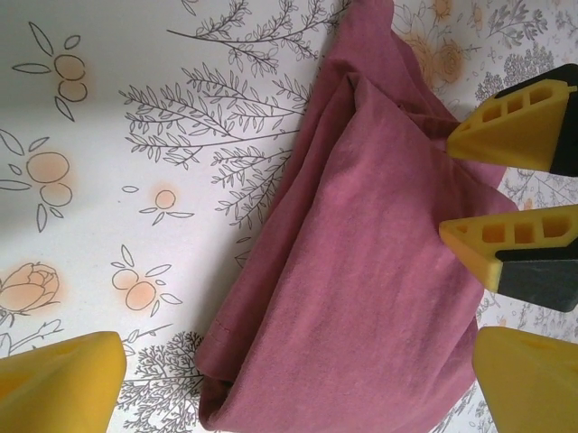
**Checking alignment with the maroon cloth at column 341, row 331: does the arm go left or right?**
Right

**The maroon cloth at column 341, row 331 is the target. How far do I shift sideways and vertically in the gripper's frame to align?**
22 millimeters to the right and 51 millimeters down

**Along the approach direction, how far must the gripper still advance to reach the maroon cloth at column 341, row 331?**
58 millimeters

